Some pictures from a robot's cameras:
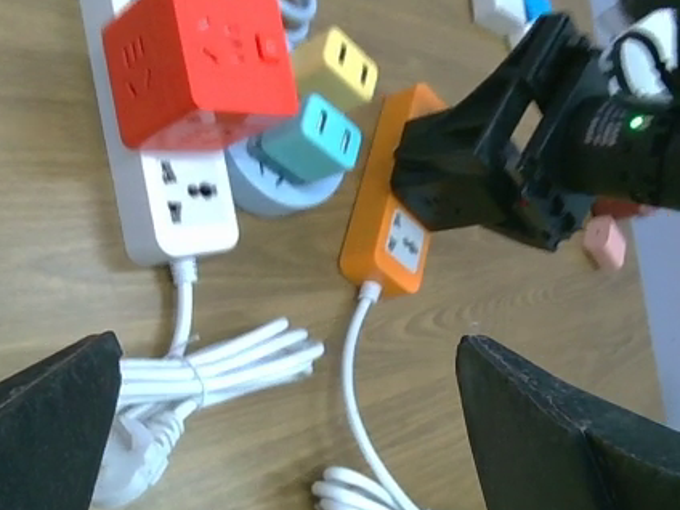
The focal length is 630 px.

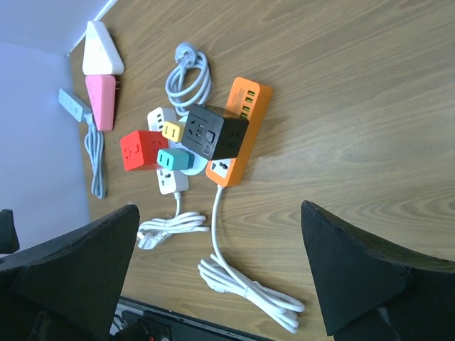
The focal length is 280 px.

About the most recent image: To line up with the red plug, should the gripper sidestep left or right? left
